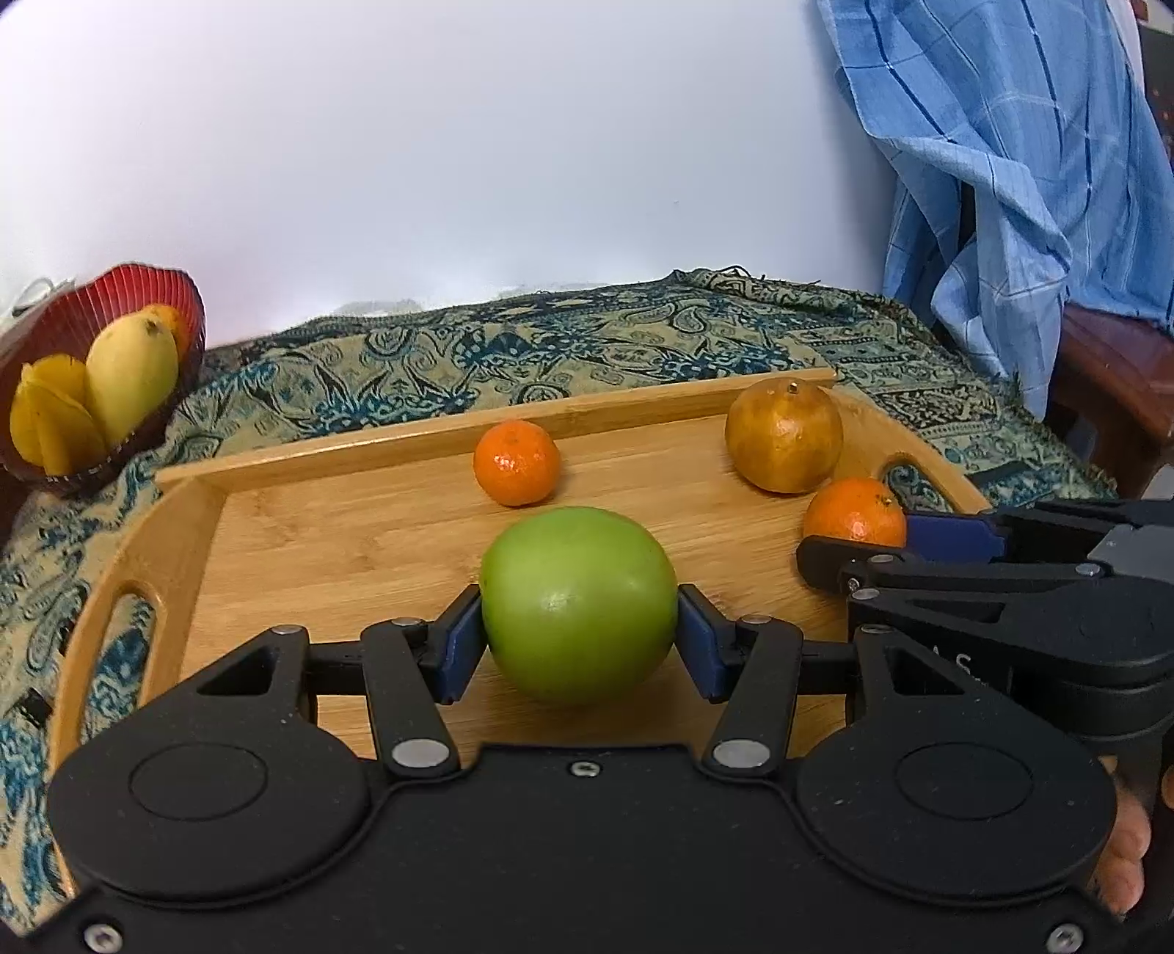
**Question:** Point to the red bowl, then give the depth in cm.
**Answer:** (187, 304), 33.9 centimeters

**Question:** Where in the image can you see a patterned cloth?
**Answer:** (587, 338)

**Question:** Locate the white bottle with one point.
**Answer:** white bottle not found

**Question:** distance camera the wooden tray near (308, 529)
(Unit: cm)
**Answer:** about 22.3 centimeters

